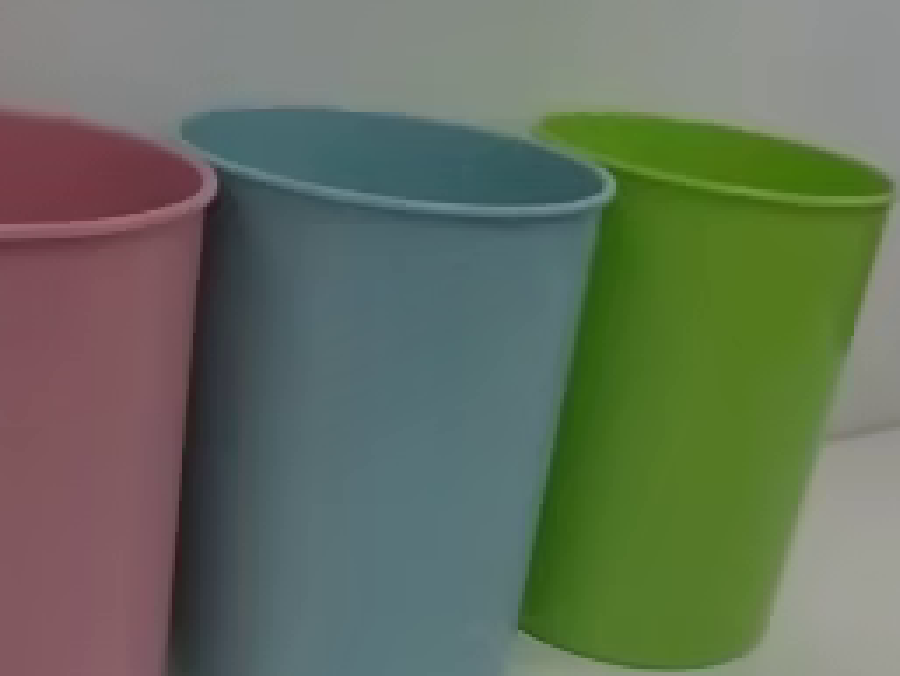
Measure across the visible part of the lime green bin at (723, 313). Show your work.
True span ≈ 26.0 cm
Edge pixels: (654, 663), (721, 128)
Span in pixels = √((721 − 654)² + (663 − 128)²) = 539 px
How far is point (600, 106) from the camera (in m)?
0.680
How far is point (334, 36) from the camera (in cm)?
58.2
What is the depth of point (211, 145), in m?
0.545
